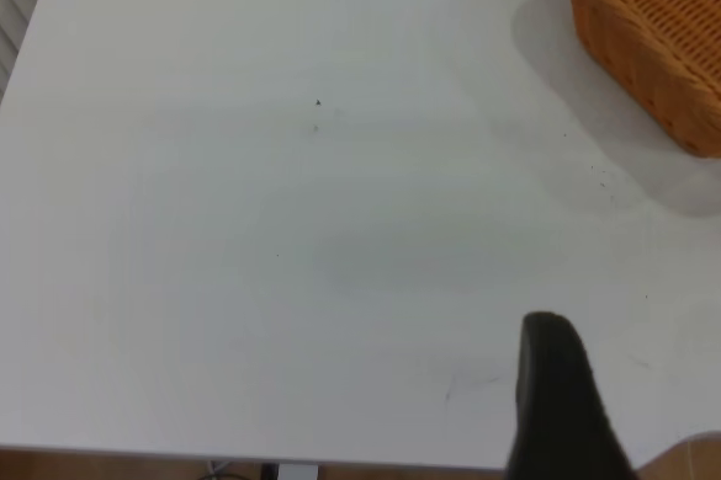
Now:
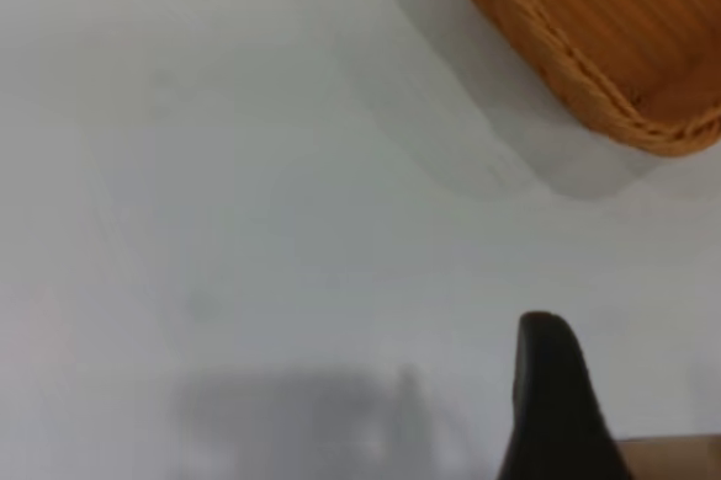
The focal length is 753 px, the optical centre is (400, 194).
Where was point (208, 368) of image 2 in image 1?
[341, 343]
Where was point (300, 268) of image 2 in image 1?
[425, 263]
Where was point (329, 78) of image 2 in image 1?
[456, 109]
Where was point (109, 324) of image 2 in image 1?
[257, 300]
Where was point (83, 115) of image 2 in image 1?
[248, 132]
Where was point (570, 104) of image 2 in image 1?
[677, 127]
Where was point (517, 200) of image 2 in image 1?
[628, 214]
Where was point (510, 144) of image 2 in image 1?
[621, 166]
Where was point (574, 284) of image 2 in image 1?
[688, 291]
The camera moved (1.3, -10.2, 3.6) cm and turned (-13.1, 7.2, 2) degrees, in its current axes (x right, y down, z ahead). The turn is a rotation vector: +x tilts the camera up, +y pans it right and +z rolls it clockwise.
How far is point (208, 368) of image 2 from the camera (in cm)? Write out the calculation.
In image 1: (341, 343)
Lens distortion: small
Corrected for the turn = (341, 343) rotated by (13.1, -7.2, -2) degrees = (248, 173)
Disparity in y = 173 − 368 = -195 px
Pixels from centre = 173 − 194 = -21 px
Depth = (focal length × move down − pixels from centre × move ahead) / disparity = (753 × (-10.2) − (-21) × 3.6) / (-195) = (-7680.6 − (-75.6)) / (-195) = -7605 / (-195) = 39.0 cm
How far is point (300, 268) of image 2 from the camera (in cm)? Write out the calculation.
In image 1: (425, 263)
Lens distortion: small
Corrected for the turn = (425, 263) rotated by (13.1, -7.2, -2) degrees = (329, 90)
Disparity in y = 90 − 268 = -178 px
Pixels from centre = 90 − 194 = -104 px
Depth = (focal length × move down − pixels from centre × move ahead) / disparity = (753 × (-10.2) − (-104) × 3.6) / (-178) = (-7680.6 − (-374.4)) / (-178) = -7306.2 / (-178) = 41.0 cm
